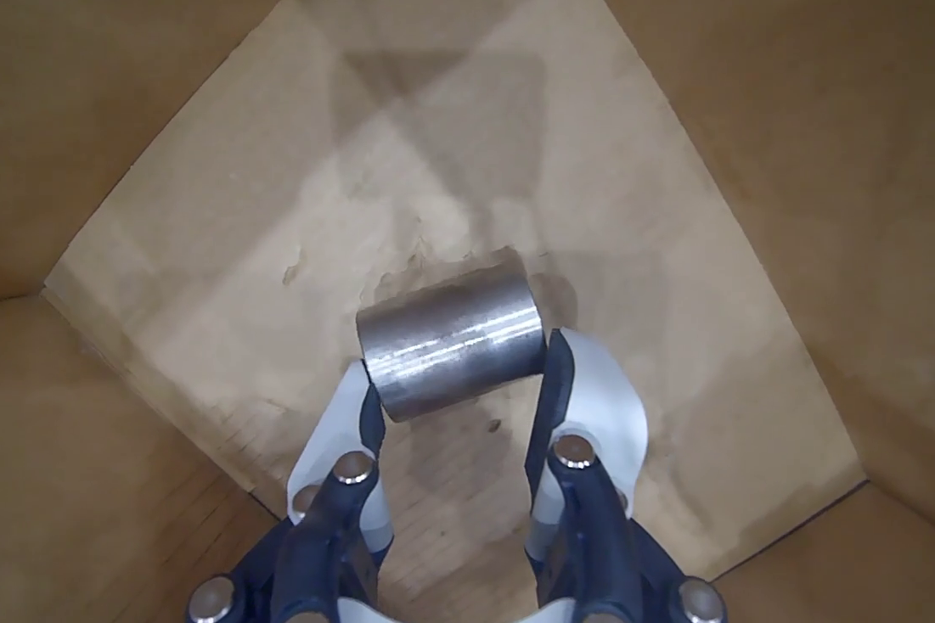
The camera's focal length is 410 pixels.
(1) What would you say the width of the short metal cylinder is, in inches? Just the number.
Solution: 1.3
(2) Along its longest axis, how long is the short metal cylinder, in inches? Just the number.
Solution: 1.9
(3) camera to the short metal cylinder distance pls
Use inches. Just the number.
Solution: 4.3
